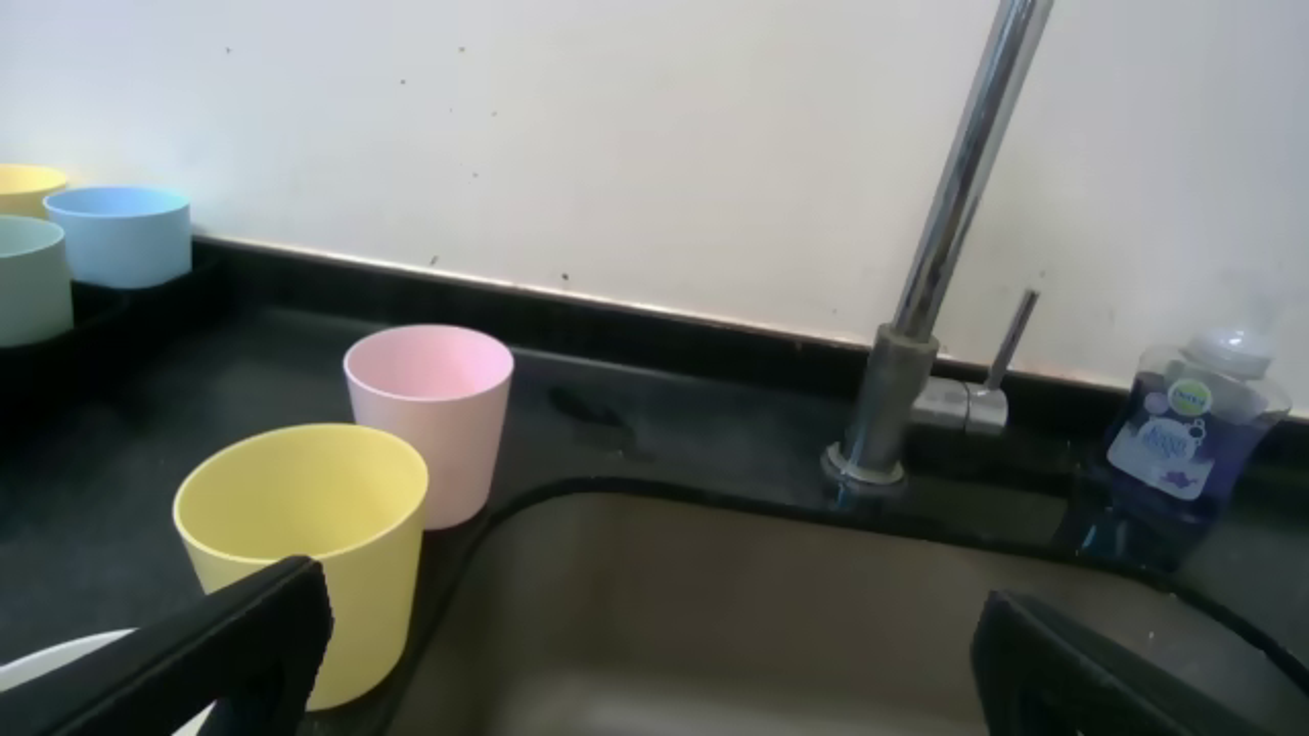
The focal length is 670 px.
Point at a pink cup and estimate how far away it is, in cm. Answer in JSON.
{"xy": [430, 371], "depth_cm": 34.4}
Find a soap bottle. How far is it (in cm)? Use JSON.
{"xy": [1207, 405], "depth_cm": 40.5}
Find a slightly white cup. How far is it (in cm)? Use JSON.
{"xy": [33, 266], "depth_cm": 35.5}
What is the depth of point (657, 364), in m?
0.505
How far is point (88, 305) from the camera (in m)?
0.416
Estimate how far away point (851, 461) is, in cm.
42.0
